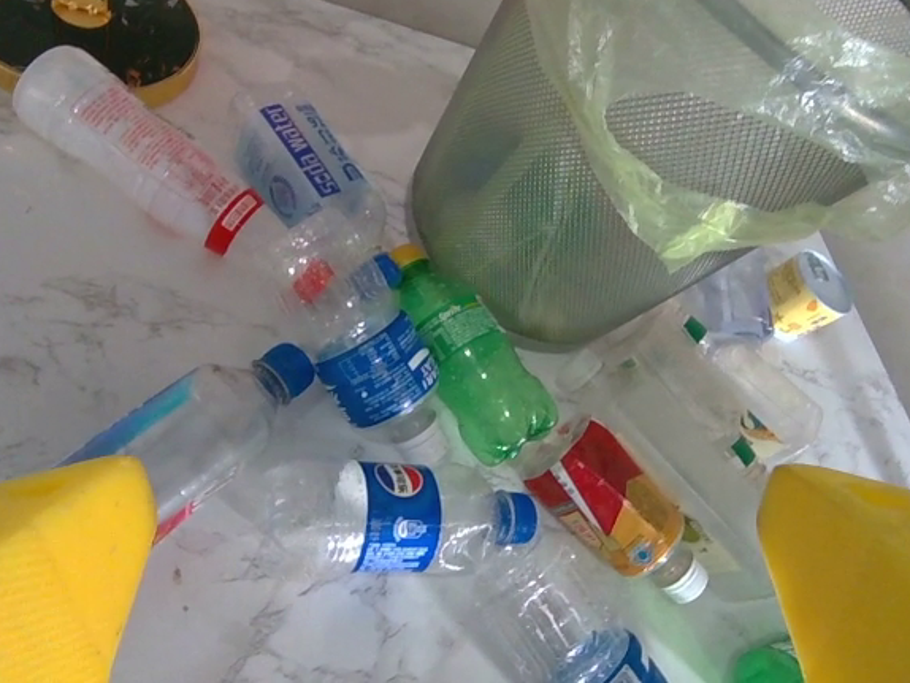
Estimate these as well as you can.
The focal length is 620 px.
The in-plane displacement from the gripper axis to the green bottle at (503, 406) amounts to 28 mm right and 172 mm down.
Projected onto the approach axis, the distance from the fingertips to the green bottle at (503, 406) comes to 232 mm.
